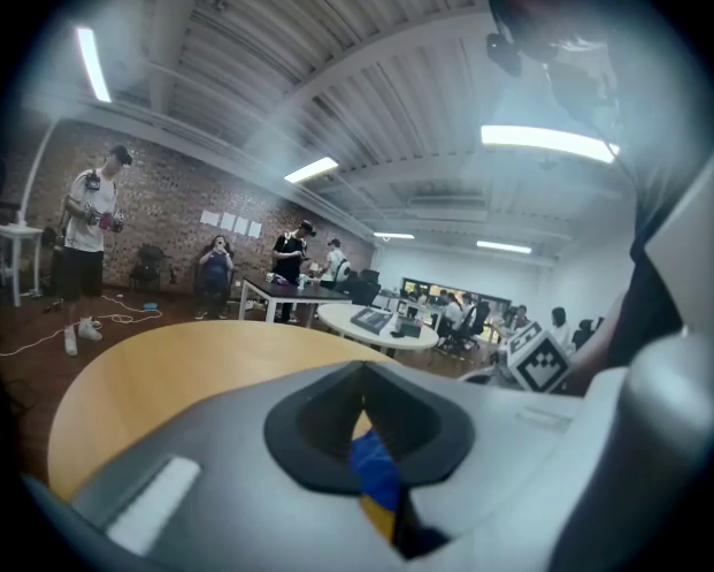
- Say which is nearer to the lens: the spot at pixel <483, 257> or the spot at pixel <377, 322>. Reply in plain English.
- I'd say the spot at pixel <377, 322>.
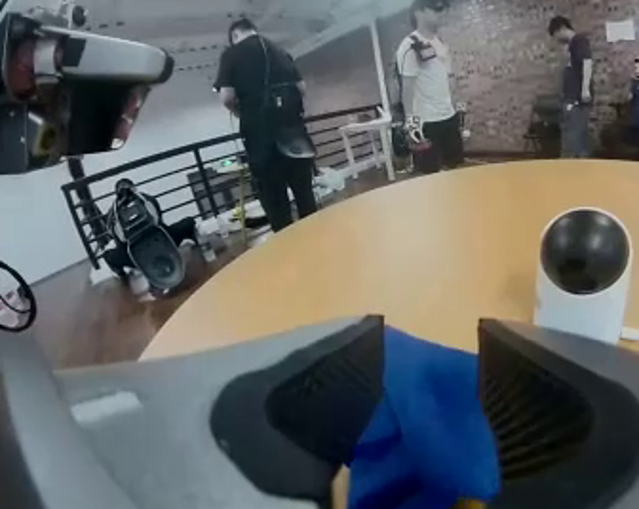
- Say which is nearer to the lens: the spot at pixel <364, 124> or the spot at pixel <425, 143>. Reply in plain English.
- I'd say the spot at pixel <425, 143>.
